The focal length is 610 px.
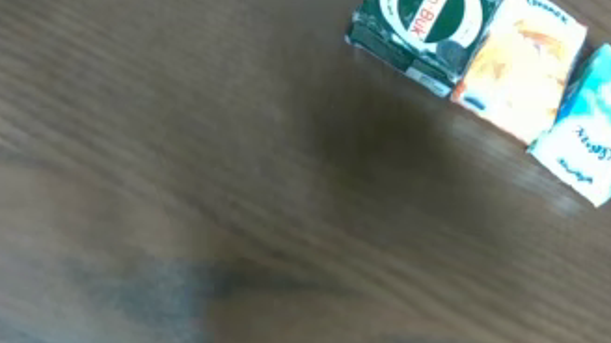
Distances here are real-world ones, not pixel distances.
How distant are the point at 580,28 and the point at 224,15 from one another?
7.29 inches

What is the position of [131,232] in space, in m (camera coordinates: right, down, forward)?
(-0.074, 0.027, 0.276)

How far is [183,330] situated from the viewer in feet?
0.874

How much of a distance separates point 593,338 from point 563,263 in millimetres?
41

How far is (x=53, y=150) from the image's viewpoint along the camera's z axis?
281 millimetres

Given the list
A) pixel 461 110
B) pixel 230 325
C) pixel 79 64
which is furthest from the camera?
pixel 461 110

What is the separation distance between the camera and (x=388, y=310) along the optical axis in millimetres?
281

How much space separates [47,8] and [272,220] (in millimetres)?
141

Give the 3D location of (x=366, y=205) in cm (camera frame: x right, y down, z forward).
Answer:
(3.0, 1.7, 29.4)

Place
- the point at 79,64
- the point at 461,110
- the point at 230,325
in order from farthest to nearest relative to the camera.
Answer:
the point at 461,110 → the point at 79,64 → the point at 230,325

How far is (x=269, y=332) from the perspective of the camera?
271 millimetres

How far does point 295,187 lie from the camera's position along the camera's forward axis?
0.957ft

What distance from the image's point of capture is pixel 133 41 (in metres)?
0.302

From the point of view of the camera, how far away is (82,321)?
0.862ft

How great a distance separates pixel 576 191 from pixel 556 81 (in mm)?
62

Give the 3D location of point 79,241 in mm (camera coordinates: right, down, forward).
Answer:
(-94, 30, 272)

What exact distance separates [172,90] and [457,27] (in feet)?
0.466

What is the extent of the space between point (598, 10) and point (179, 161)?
10.30 inches

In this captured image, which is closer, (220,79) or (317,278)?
(317,278)

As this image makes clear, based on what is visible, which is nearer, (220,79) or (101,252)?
(101,252)

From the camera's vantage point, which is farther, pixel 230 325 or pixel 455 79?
pixel 455 79

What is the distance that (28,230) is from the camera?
271mm

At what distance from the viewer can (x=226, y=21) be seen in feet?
1.022
